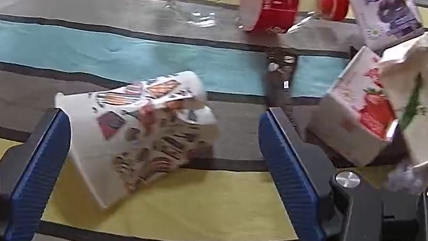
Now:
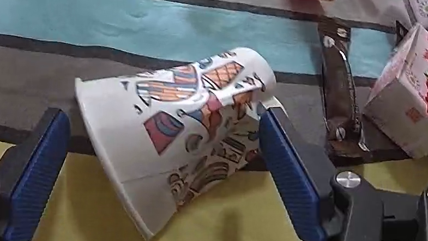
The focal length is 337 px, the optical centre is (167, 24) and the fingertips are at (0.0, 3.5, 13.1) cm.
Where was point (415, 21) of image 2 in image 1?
[363, 44]
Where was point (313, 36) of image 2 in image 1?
[263, 64]
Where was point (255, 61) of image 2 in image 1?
[192, 80]
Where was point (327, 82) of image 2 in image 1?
[271, 101]
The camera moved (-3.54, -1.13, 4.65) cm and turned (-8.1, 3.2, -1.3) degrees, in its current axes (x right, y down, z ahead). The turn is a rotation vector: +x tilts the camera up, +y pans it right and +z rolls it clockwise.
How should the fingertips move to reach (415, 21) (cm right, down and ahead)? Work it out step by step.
Same point in image 1: (363, 44)
Lens distortion: too large to triangulate
Depth ≈ 19.2 cm
Right of the camera ≈ 17.7 cm
Down from the camera ≈ -0.2 cm
Offset = (right, down, depth) − fingertips = (17.7, -0.2, 19.2) − (0.0, 3.5, 13.1) = (17.7, -3.7, 6.1) cm
Between the fingers? no
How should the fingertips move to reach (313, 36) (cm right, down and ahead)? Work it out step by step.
Same point in image 1: (263, 64)
Lens distortion: too large to triangulate
Depth ≈ 20.5 cm
Right of the camera ≈ 9.6 cm
Down from the camera ≈ 0.8 cm
Offset = (right, down, depth) − fingertips = (9.6, 0.8, 20.5) − (0.0, 3.5, 13.1) = (9.6, -2.7, 7.4) cm
Between the fingers? no
